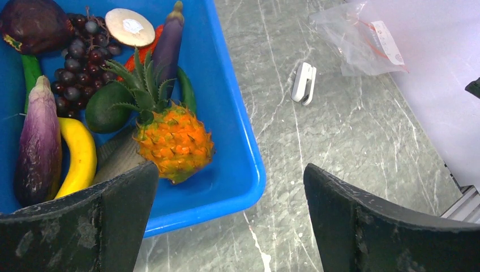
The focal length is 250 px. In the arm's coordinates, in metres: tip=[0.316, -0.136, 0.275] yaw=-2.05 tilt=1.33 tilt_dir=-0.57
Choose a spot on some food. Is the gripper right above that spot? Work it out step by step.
Food: pixel (39, 161)
Where the gripper would land: (177, 214)
Offset right in the picture ~ -0.174 m
Offset up in the picture ~ 0.042 m
Picture right, in the arm's axes = (cos(yaw), sin(yaw)) = (cos(-2.05), sin(-2.05)) = (-0.461, -0.887)
Picture up, in the arm's axes = (-sin(yaw), cos(yaw)) = (0.887, -0.461)
Move = offset right * picture right + offset up * picture up = -0.174 * (-0.461, -0.887) + 0.042 * (0.887, -0.461) = (0.117, 0.135) m
New position = tip + move = (0.316, -0.136) + (0.117, 0.135) = (0.433, -0.001) m
Distance to move = sqrt(0.117**2 + 0.135**2) = 0.179 m
Lined up (within 0.02 m)? 0.179 >= 0.02, so no
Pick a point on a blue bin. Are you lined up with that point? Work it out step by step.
Blue bin: pixel (191, 198)
Where the gripper would land: (177, 214)
Offset right in the picture ~ 0.019 m
Offset up in the picture ~ 0.027 m
Picture right, in the arm's axes = (cos(yaw), sin(yaw)) = (cos(-2.05), sin(-2.05)) = (-0.461, -0.887)
Picture up, in the arm's axes = (-sin(yaw), cos(yaw)) = (0.887, -0.461)
Move = offset right * picture right + offset up * picture up = 0.019 * (-0.461, -0.887) + 0.027 * (0.887, -0.461) = (0.015, -0.029) m
New position = tip + move = (0.316, -0.136) + (0.015, -0.029) = (0.331, -0.165) m
Distance to move = sqrt(0.015**2 + (-0.029)**2) = 0.033 m
Lined up (within 0.02 m)? 0.033 >= 0.02, so no
